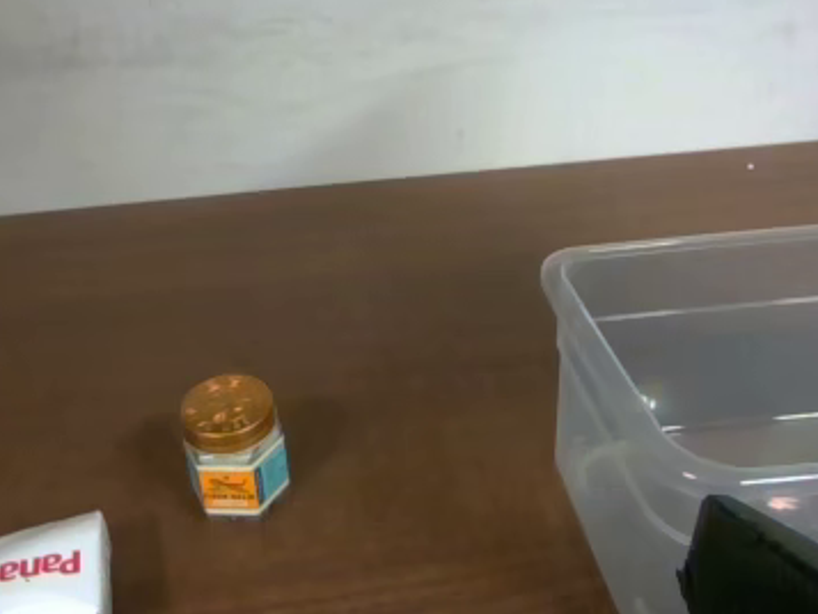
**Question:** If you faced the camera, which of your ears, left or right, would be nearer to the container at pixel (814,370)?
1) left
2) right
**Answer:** 1

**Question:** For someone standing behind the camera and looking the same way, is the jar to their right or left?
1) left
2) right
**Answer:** 1

